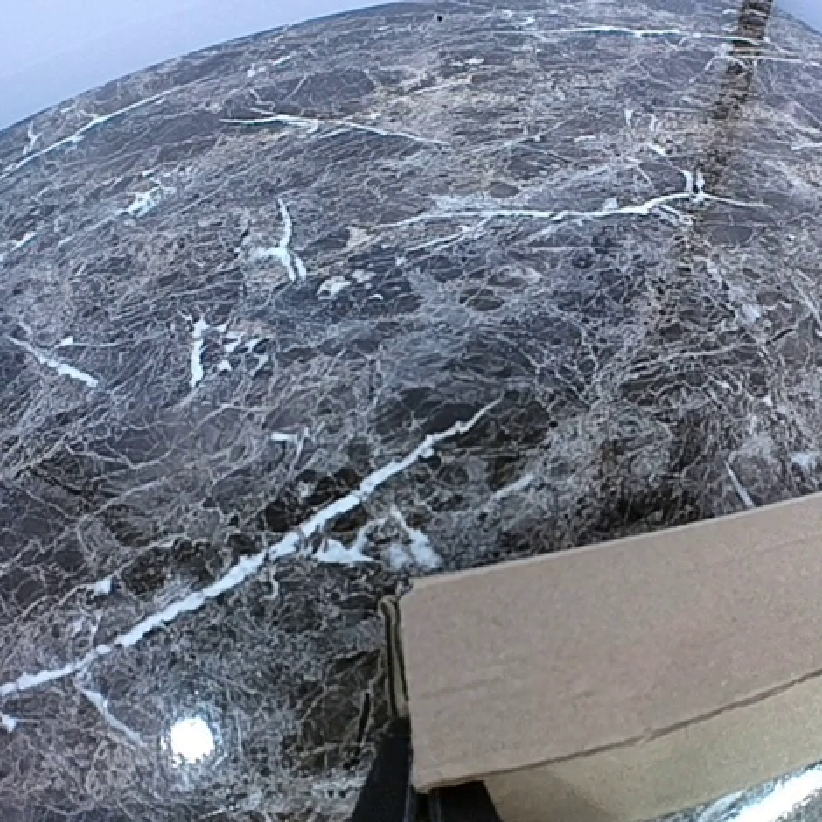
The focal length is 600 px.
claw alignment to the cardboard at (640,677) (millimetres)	right by 31, then up by 21
